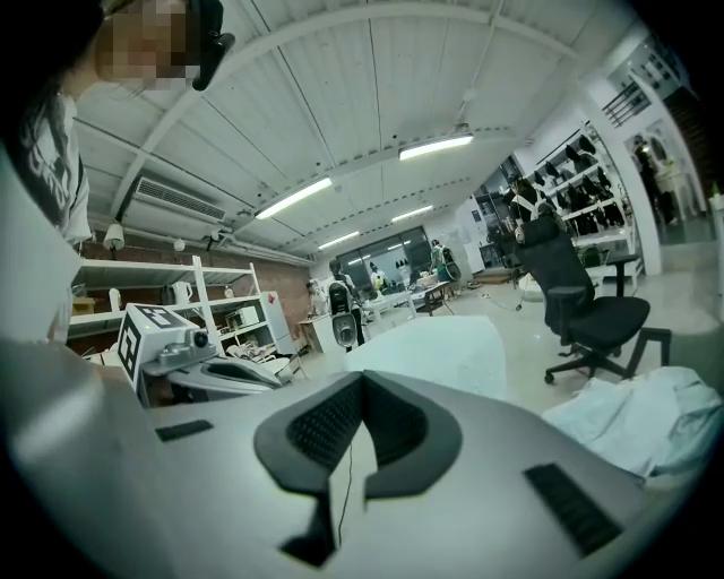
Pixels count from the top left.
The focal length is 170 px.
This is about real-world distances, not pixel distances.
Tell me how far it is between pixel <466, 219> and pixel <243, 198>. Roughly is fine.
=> Approximately 603 cm
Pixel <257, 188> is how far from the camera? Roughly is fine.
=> Approximately 205 cm
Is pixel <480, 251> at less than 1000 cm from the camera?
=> Yes
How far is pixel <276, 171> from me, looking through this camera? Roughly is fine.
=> Approximately 191 cm
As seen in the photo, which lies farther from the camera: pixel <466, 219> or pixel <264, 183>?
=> Pixel <466, 219>
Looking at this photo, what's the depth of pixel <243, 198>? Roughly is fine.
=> Approximately 212 cm
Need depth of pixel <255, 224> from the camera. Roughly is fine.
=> Approximately 292 cm
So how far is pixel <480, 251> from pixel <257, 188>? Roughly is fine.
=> Approximately 605 cm
